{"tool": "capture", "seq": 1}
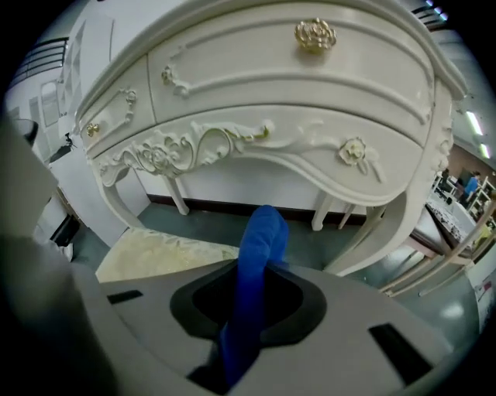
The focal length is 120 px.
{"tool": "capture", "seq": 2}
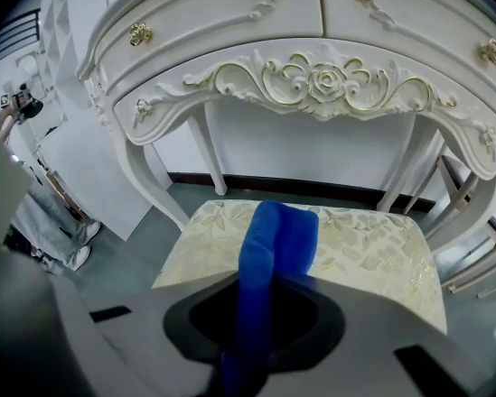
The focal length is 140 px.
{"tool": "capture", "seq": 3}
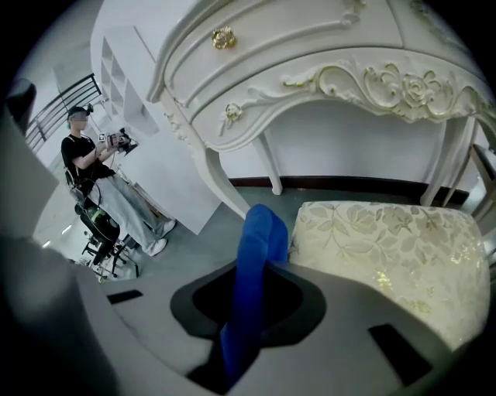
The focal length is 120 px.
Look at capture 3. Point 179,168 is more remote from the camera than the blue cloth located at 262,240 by 648 mm.
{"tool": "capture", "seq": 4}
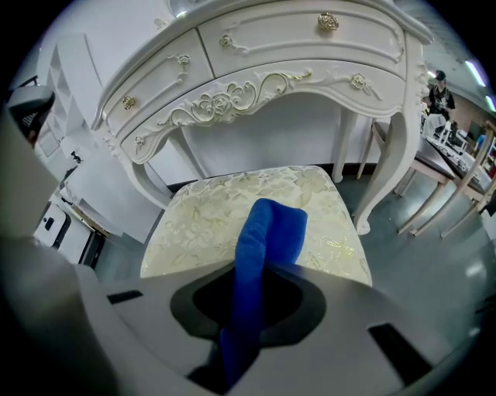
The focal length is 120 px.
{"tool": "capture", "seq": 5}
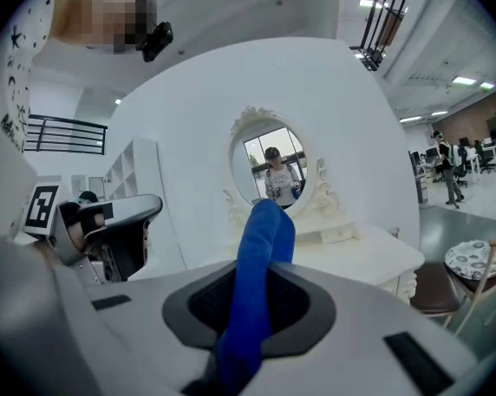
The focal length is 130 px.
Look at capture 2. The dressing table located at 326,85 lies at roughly 99 mm from the camera.
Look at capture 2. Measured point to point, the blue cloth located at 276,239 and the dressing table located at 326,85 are 154 mm apart.
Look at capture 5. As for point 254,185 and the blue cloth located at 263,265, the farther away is point 254,185.
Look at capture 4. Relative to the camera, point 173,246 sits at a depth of 153 mm.
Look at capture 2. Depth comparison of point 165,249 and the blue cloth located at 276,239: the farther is point 165,249.
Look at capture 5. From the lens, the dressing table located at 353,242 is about 472 mm away.
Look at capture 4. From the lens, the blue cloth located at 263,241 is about 98 mm away.
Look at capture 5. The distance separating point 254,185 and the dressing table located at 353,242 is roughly 606 mm.
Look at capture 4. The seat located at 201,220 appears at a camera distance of 173 mm.
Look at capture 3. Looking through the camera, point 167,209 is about 713 mm away.
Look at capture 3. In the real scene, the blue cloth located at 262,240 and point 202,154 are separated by 299 mm, point to point.
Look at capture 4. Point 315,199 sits 149 mm from the camera.
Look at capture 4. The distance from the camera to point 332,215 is 127 mm.
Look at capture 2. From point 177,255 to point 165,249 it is 654 mm.
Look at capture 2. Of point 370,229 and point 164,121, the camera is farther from point 164,121.
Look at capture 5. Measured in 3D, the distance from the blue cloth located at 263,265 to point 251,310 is 34 mm.
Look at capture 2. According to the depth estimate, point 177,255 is 141 mm from the camera.
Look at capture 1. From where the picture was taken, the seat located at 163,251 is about 161 mm away.
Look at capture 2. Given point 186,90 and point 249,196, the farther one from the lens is point 249,196.
